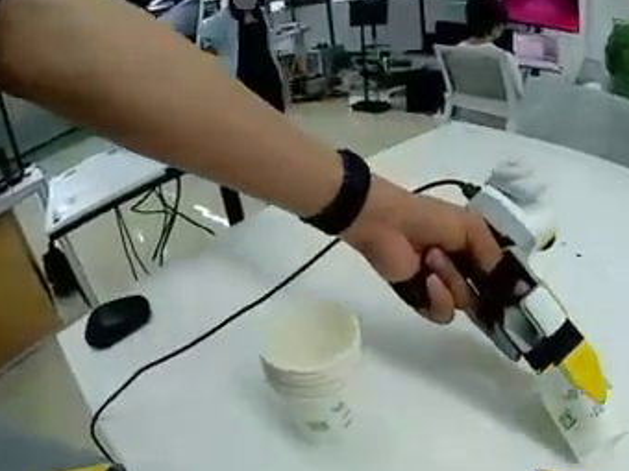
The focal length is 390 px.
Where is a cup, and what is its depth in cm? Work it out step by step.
Location: (311, 344)
Endpoints: (263, 370), (354, 370)
Size in the image = 354 - 263 = 91 px
Actual size ≈ 6.3 cm
Depth = focal length * actual size / size in the image = 390 * 6.3 / 91 = 27.0 cm
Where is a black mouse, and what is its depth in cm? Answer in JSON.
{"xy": [115, 320], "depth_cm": 44.8}
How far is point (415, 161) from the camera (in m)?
0.822
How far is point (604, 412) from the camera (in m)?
0.238
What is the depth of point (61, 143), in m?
4.548
